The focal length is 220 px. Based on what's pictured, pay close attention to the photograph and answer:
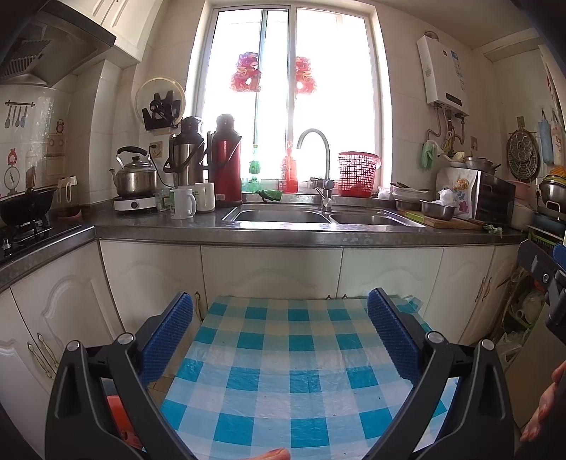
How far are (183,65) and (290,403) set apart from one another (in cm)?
145.9

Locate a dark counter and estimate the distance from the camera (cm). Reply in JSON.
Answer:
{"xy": [269, 230], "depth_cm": 55.3}

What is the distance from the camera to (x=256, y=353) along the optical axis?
39.7 cm

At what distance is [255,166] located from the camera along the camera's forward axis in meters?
1.060

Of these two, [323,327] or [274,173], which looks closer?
[323,327]

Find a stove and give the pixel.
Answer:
[21,226]

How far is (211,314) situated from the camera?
0.519 meters

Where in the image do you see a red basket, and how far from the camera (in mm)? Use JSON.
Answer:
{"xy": [357, 173], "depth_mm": 982}

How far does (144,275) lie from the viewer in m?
0.604

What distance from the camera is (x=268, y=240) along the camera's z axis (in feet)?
1.839

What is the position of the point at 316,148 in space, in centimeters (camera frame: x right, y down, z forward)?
(19.8, -45.3, 111.7)

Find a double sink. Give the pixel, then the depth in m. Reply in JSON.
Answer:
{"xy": [318, 216], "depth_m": 0.918}

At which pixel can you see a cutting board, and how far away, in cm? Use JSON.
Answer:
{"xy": [439, 221], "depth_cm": 66.4}

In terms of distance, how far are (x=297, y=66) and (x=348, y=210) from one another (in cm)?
92.3

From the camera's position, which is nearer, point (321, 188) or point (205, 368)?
point (205, 368)

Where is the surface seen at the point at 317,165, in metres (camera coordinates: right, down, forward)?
(0.203, -0.360, 1.131)

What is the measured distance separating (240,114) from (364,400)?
132.4 cm

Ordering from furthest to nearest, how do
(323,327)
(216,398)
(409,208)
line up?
1. (409,208)
2. (323,327)
3. (216,398)

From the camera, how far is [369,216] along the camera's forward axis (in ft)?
3.081

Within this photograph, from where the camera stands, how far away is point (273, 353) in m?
0.400

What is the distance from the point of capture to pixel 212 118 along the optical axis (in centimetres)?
110.2

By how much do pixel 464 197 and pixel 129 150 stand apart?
1594 mm
